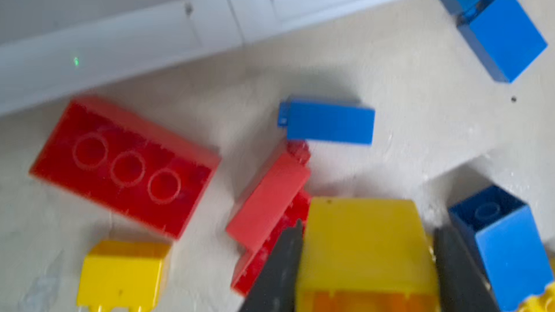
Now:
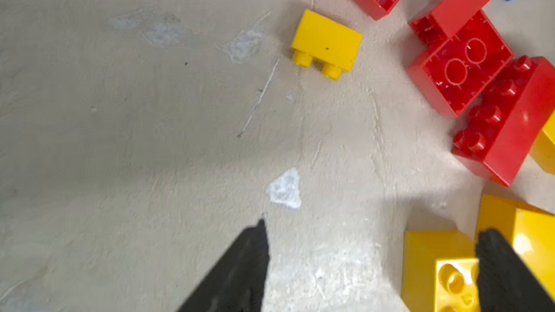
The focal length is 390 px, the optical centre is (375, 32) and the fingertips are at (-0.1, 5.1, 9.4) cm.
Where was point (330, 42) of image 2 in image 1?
[122, 284]
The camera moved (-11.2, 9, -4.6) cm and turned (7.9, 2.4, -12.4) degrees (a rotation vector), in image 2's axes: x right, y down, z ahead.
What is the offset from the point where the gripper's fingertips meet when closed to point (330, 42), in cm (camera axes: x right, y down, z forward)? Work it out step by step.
Match in image 1: (122, 284)
Lens distortion: small
Without the rotation = (122, 284) rotated by (-7.9, -2.4, 12.4) degrees = (10, 305)
Shift in x = 10 - 330 = -320 px
Pixels from centre = 10 - 375 = -365 px
Depth = (focal length × move right - pixels from centre × move ahead) / shift = (390 × (-11.2) - (-365) × (-4.6)) / (-320) = (-4368 - 1679) / (-320) = -6047 / (-320) = 18.9 cm
Right of the camera = (x - centre x) × depth / focal length = (330 - 375) × 18.9 / 390 = -2.2 cm
Down from the camera = (y - centre y) × depth / focal length = (42 - 32) × 18.9 / 390 = 0.5 cm
Offset = (right, down, depth) - fingertips = (-2.2, 0.5, 18.9) - (-0.1, 5.1, 9.4) = (-2.1, -4.6, 9.5) cm
Would the fingertips close on that exact spot? no
